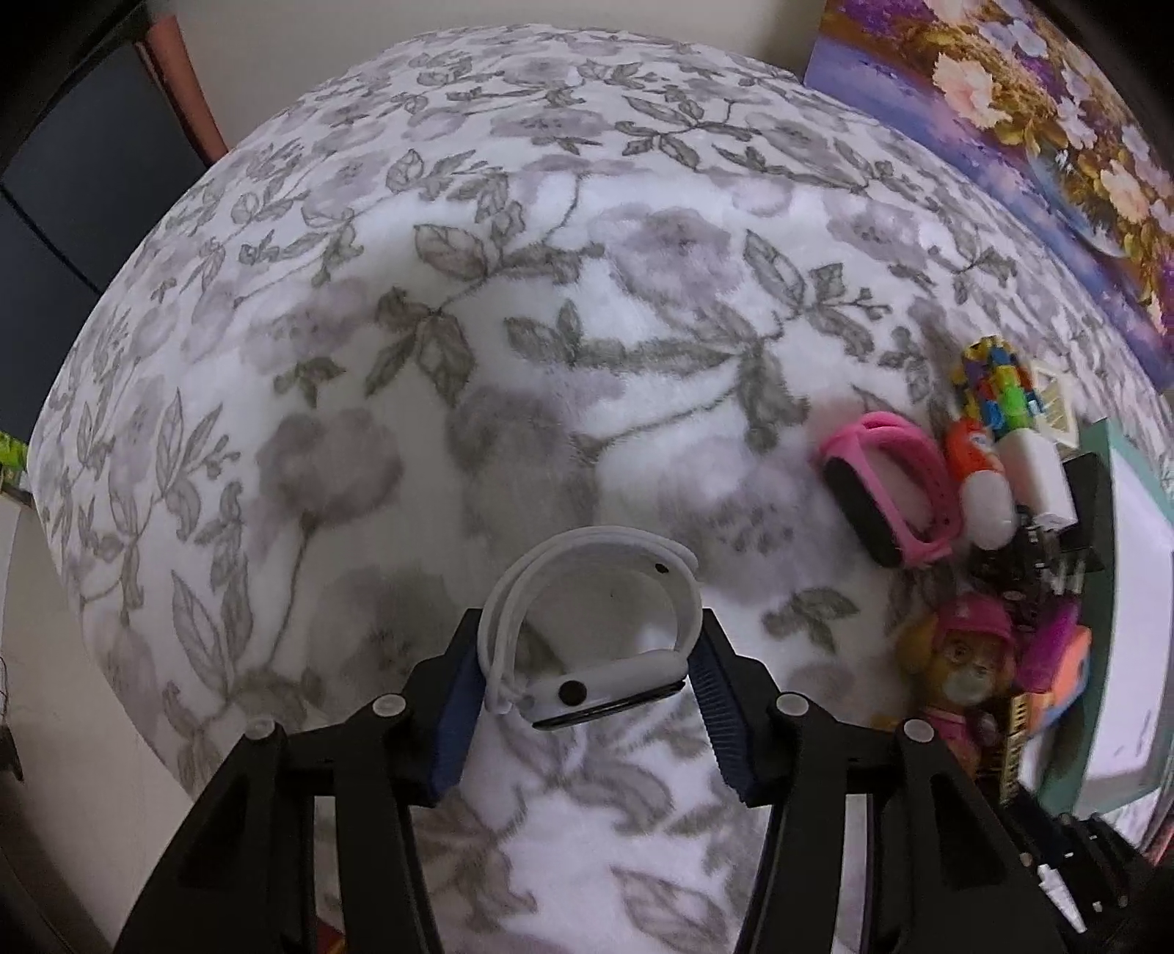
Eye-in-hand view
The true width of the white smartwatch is 2.1 inches.
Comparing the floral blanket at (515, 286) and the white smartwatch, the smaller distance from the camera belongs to the white smartwatch.
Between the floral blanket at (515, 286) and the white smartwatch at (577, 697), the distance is 5.9 inches.
